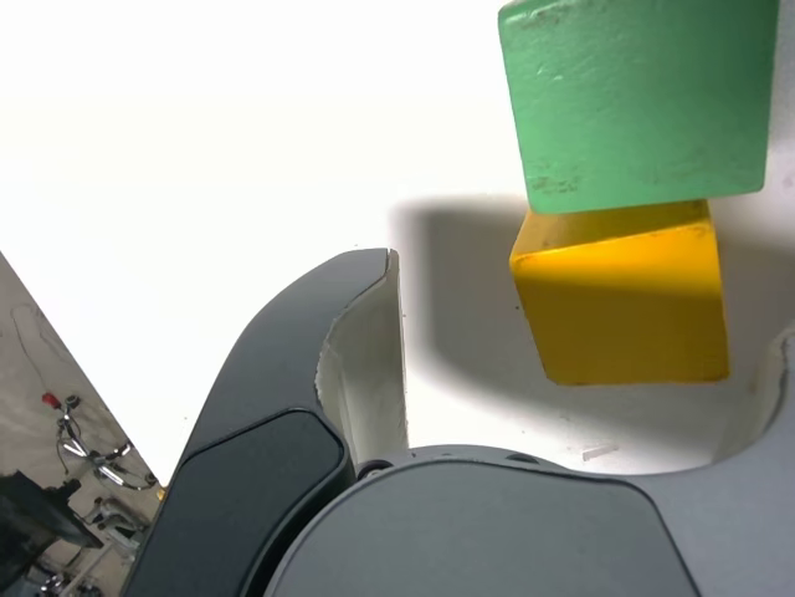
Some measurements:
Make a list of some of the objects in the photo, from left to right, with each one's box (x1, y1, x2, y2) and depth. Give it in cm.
green cube: [499, 0, 778, 213]; 8.4 cm
yellow cube: [511, 200, 729, 384]; 10.3 cm

